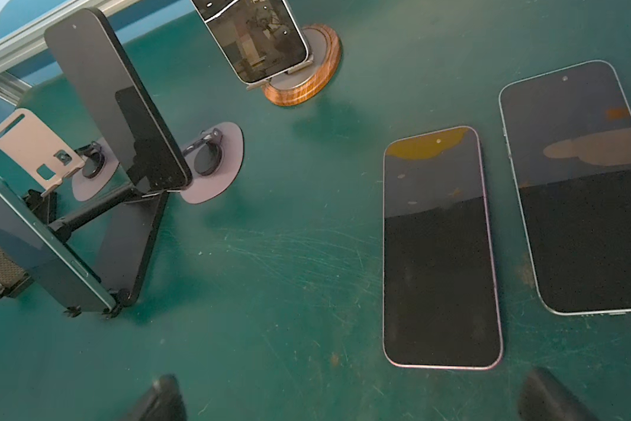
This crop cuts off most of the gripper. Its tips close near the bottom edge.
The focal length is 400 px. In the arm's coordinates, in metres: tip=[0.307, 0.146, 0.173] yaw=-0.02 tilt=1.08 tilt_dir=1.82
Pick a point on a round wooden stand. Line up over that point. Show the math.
Round wooden stand: at (315, 80)
Where the gripper would land: (469, 412)
Offset right in the image ~ -0.098 m
Offset up in the image ~ 0.256 m
Image right, in the arm's axes = (cos(yaw), sin(yaw)) = (cos(-0.02), sin(-0.02)) = (1.000, -0.020)
Image up, in the arm's axes = (-sin(yaw), cos(yaw)) = (0.020, 1.000)
Move = offset right * image right + offset up * image up = -0.098 * (1.000, -0.020) + 0.256 * (0.020, 1.000) = (-0.093, 0.258) m
New position = tip + move = (0.307, 0.146) + (-0.093, 0.258) = (0.214, 0.404) m
Length of the move = sqrt((-0.093)**2 + 0.258**2) = 0.274 m
Lined up to begin with (within 0.02 m)? 0.274 >= 0.02, so no
